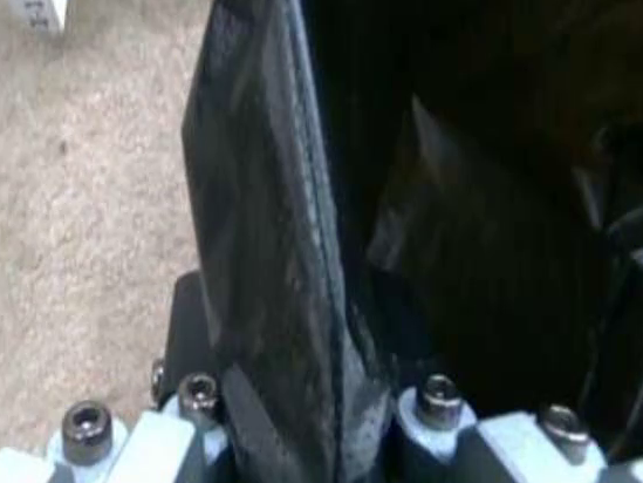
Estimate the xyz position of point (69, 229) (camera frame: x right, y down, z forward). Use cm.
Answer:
(-15.6, -0.6, 33.3)

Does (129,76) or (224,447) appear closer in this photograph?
(224,447)

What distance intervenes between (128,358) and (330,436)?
0.847ft

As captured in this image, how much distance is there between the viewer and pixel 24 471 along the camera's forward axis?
0.247ft

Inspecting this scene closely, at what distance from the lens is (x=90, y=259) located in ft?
1.081

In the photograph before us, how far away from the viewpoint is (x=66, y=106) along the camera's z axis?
355mm

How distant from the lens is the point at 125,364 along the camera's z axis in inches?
12.45

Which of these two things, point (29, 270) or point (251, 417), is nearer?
point (251, 417)

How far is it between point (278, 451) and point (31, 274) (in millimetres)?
284

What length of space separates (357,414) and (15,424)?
0.280 metres

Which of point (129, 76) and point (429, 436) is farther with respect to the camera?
point (129, 76)

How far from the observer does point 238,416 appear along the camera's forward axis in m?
0.100

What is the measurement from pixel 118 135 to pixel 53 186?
4.9 cm

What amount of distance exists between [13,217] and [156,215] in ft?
0.295

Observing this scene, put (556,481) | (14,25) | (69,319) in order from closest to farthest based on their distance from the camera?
(556,481), (69,319), (14,25)

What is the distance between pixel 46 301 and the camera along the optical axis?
319mm

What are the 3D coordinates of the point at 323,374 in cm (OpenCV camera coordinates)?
(0.0, 1.5, 8.9)

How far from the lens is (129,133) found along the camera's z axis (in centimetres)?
35.7

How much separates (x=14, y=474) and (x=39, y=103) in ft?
1.072

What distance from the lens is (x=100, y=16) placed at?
377mm

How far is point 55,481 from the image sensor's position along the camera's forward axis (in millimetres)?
77

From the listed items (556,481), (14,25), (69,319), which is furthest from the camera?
(14,25)

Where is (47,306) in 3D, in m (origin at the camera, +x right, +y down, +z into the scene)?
(-0.164, 0.029, 0.318)
